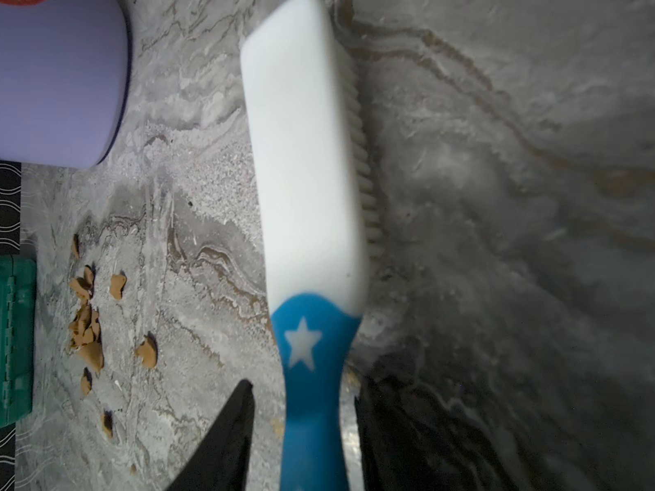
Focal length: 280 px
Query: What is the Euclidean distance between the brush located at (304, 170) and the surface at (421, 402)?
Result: 7.7 centimetres
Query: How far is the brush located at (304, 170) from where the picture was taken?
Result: 8.0 centimetres
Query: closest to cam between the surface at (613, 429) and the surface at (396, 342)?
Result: the surface at (613, 429)
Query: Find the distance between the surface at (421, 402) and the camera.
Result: 9.2 centimetres
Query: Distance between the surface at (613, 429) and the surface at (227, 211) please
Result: 15.4 centimetres
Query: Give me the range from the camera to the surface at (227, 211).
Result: 14.7 centimetres
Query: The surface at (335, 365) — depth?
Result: 7.2 centimetres
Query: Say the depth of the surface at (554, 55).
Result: 7.6 centimetres
